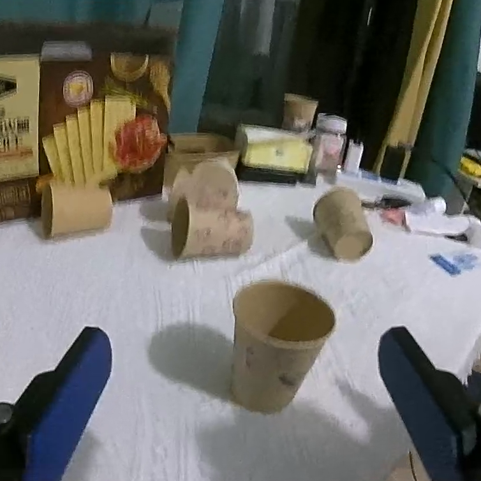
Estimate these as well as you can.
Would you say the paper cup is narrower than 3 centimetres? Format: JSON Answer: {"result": false}
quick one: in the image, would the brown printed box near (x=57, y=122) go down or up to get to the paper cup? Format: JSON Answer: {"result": "down"}
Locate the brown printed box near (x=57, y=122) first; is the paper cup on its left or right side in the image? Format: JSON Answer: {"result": "right"}
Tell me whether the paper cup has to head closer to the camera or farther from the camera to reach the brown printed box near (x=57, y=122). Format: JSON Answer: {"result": "farther"}
